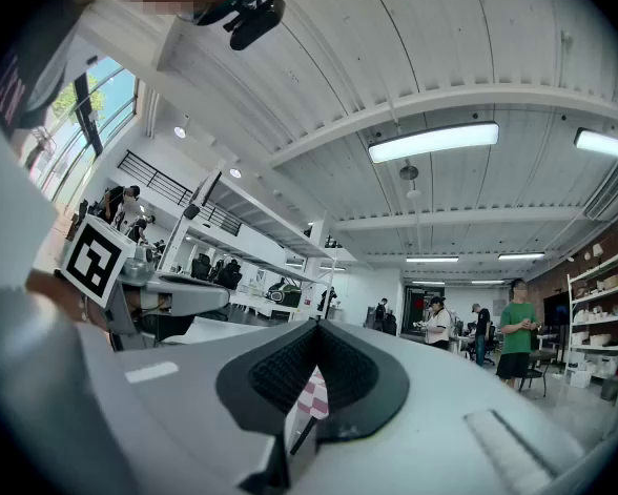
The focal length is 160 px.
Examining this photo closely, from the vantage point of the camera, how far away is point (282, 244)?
2.413m

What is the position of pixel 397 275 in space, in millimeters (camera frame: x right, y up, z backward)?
(2946, -965, -4790)

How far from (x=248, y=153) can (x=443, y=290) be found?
728.0 centimetres

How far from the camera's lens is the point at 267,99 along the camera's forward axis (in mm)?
1287

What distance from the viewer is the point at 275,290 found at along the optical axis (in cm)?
177.8

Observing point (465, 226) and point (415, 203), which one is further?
point (465, 226)

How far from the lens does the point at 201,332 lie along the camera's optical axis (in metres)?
1.115

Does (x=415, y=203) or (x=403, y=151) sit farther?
(x=415, y=203)

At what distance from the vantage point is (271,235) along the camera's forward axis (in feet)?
7.078

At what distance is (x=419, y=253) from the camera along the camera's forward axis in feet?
11.550

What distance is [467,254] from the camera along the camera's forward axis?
9.734 feet

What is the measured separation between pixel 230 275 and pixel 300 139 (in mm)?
2496

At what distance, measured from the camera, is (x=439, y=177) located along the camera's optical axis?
5.134 feet

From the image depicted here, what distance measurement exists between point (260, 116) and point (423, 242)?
3.915 metres

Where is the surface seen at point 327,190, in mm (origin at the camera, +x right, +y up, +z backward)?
(304, 955, -2553)

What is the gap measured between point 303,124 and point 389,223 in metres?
2.100

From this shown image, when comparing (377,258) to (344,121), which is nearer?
(344,121)

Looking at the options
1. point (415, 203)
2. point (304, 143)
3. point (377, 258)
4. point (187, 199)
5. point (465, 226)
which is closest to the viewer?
point (304, 143)

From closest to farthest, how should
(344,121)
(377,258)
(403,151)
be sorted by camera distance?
(403,151) < (344,121) < (377,258)

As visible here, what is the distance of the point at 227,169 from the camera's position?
599.4 cm

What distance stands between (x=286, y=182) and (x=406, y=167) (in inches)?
65.55

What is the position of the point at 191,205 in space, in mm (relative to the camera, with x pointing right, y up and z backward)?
(-787, 275, -917)

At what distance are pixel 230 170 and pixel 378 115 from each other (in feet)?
22.163
